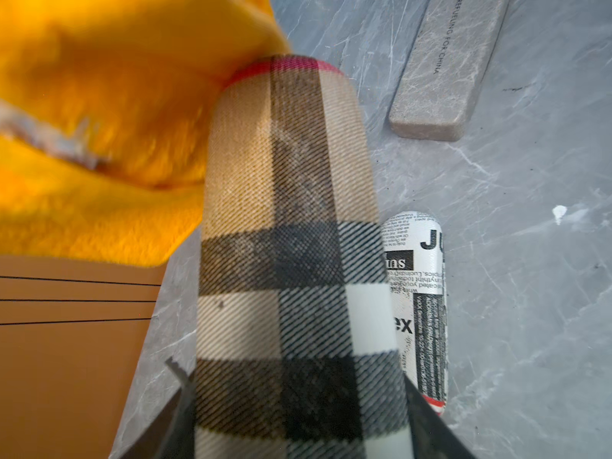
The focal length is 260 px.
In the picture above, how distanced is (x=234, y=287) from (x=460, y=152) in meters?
0.252

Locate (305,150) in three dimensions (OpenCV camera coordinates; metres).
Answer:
(0.000, -0.024, 0.083)

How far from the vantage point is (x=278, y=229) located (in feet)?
0.252

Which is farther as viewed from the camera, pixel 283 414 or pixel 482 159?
pixel 482 159

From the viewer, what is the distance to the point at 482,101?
0.794 ft

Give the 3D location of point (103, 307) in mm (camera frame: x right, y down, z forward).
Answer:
(-399, 144, 496)

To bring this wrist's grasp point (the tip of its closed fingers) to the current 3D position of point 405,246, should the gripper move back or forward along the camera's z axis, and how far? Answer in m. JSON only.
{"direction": "forward", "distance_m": 0.127}

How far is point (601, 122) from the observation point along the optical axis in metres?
0.193

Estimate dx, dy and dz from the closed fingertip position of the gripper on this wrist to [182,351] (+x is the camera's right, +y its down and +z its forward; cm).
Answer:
(-22.1, 15.8, 36.6)

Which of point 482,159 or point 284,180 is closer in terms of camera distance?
point 284,180

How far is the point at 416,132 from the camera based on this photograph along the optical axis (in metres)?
0.258

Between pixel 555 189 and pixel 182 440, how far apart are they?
0.272m

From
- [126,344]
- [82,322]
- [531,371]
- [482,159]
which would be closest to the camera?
[531,371]

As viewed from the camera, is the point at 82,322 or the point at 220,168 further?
the point at 82,322

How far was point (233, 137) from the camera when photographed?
0.087 metres

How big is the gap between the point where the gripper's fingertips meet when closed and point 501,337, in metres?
0.189

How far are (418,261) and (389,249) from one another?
28 mm

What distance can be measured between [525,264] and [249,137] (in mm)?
228

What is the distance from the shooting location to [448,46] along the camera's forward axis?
0.771ft

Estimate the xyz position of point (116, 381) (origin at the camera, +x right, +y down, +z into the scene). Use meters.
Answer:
(-0.402, 0.302, 0.537)

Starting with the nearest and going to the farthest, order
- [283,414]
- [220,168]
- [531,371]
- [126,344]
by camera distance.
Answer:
[283,414], [220,168], [531,371], [126,344]

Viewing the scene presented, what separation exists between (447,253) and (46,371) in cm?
66.4

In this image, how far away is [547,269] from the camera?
0.195 metres

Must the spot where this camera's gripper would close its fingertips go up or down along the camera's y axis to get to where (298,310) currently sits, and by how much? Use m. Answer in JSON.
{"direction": "up", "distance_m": 0.028}

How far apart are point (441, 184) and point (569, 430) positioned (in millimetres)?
185

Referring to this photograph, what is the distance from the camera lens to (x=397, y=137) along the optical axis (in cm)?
28.7

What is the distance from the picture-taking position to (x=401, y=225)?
233 mm
